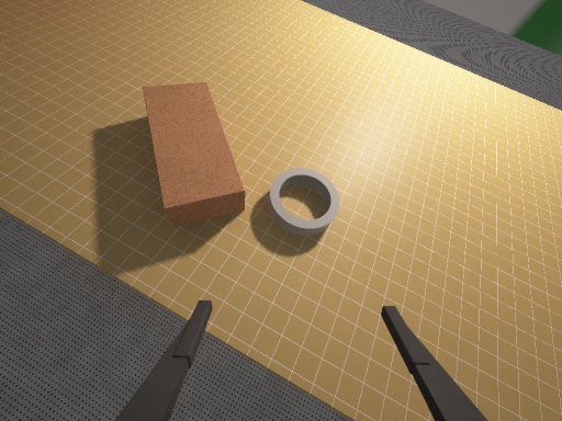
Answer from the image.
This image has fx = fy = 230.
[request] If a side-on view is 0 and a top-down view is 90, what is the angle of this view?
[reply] 60 degrees
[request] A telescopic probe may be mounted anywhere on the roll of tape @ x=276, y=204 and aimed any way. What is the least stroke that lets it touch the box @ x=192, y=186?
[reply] 36 mm
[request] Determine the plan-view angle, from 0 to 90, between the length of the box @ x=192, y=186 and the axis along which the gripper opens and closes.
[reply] 68 degrees
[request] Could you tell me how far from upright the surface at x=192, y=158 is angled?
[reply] 90 degrees
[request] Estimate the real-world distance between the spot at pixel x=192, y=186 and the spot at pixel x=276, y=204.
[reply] 109 mm
